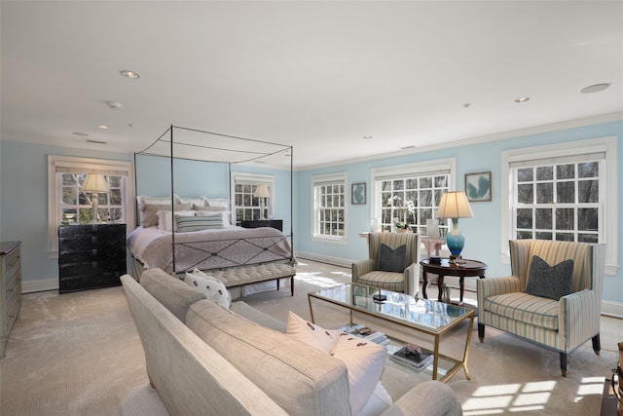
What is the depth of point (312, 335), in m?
1.194
